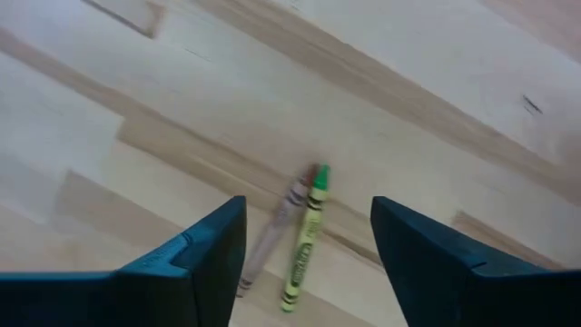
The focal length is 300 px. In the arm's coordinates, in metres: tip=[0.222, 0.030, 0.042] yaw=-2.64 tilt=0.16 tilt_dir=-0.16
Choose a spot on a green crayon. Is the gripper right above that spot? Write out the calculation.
Green crayon: pixel (305, 237)
Where the gripper would land: (320, 172)
Gap right in the picture ≈ -0.008 m
Gap up in the picture ≈ -0.039 m
Picture right, in the arm's axes = (cos(yaw), sin(yaw)) = (cos(-2.64), sin(-2.64)) = (-0.877, -0.481)
Picture up, in the arm's axes = (-sin(yaw), cos(yaw)) = (0.481, -0.877)
Move = gap right × picture right + gap up × picture up = -0.008 × (-0.877, -0.481) + (-0.039) × (0.481, -0.877) = (-0.012, 0.038) m
New position = tip + move = (0.222, 0.030) + (-0.012, 0.038) = (0.210, 0.068) m
Distance to move = √((-0.012)² + 0.038²) = 0.040 m
Lined up (within 0.02 m)? 0.040 ≥ 0.02, so no
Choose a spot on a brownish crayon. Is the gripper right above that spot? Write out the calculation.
Brownish crayon: pixel (271, 233)
Where the gripper would land: (320, 172)
Gap right in the picture ≈ -0.027 m
Gap up in the picture ≈ -0.038 m
Picture right, in the arm's axes = (cos(yaw), sin(yaw)) = (cos(-2.64), sin(-2.64)) = (-0.877, -0.481)
Picture up, in the arm's axes = (-sin(yaw), cos(yaw)) = (0.481, -0.877)
Move = gap right × picture right + gap up × picture up = -0.027 × (-0.877, -0.481) + (-0.038) × (0.481, -0.877) = (0.005, 0.046) m
New position = tip + move = (0.222, 0.030) + (0.005, 0.046) = (0.227, 0.076) m
Distance to move = √(0.005² + 0.046²) = 0.046 m
Lined up (within 0.02 m)? 0.046 ≥ 0.02, so no
